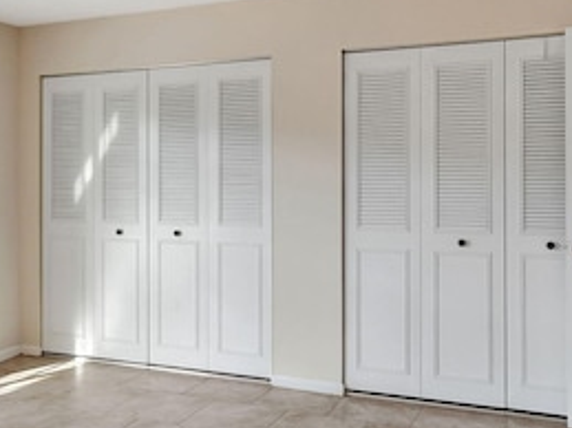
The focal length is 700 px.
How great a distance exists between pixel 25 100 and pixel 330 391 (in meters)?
2.99

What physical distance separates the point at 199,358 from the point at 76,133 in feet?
5.94

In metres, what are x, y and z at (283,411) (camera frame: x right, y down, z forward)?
(-0.02, 1.08, 3.98)

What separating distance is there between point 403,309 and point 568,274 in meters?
0.94

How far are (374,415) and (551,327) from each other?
1049 millimetres

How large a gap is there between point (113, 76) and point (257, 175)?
4.26ft

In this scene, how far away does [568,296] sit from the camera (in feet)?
11.9

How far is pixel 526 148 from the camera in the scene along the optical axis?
12.5 ft

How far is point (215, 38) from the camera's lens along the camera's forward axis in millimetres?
4424

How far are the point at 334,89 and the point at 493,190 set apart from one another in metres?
1.07

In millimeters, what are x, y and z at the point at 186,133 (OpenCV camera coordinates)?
(-667, -542, 4589)

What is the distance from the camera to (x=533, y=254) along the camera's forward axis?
383 cm

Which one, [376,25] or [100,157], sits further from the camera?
[100,157]

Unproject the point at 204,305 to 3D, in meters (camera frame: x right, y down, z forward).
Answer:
(-0.55, 0.59, 4.64)

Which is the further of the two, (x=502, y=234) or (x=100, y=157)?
(x=100, y=157)

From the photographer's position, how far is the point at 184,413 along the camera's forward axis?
393 cm

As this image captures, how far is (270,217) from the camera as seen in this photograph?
172 inches

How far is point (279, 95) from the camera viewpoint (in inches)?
168

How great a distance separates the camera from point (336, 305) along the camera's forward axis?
425 centimetres

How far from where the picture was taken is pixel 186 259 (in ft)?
15.3

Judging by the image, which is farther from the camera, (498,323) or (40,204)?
(40,204)
